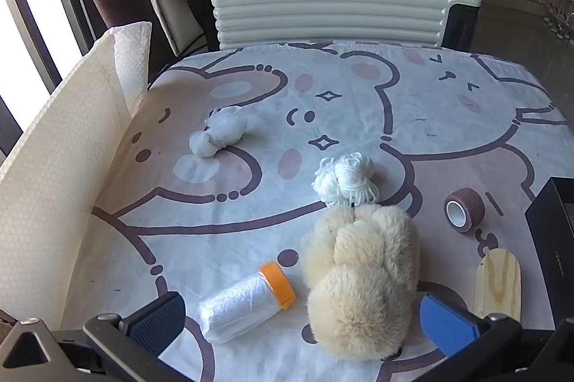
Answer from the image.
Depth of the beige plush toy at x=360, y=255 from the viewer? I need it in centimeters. 27.9 centimeters.
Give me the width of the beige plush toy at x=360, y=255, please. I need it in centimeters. 9.4 centimeters.
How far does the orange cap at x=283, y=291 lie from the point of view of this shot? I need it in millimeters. 304 millimeters.
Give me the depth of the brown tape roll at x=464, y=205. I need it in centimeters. 34.0 centimeters.
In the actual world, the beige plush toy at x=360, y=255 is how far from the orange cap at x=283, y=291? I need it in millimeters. 75 millimeters.
